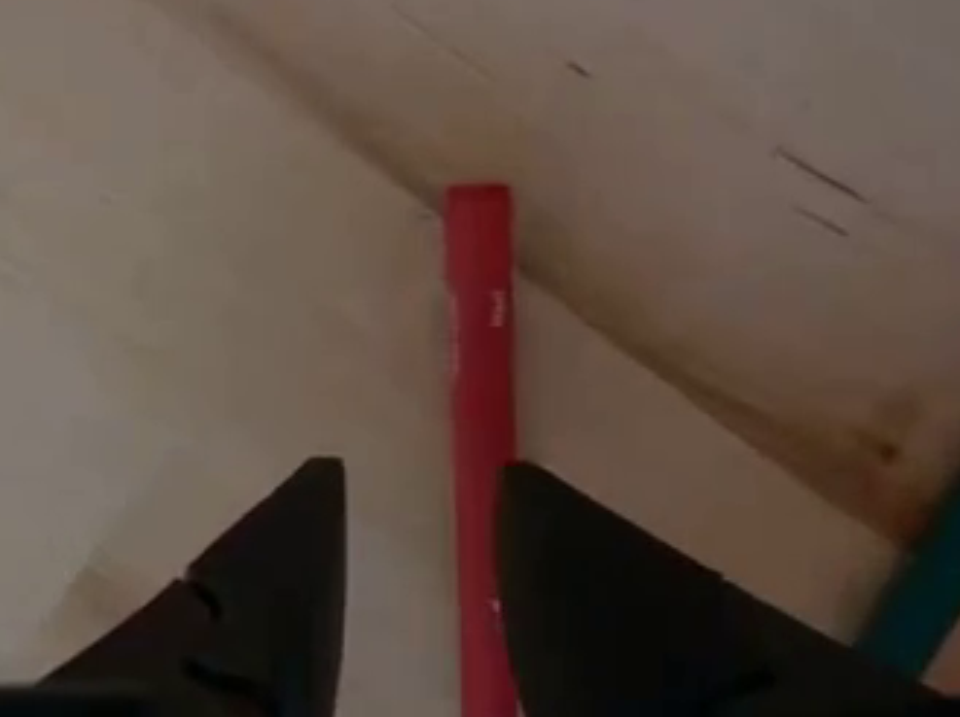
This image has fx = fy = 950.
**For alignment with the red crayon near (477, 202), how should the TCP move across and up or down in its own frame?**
0.6 cm right and 3.2 cm up.

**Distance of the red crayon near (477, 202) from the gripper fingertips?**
About 3.8 cm.

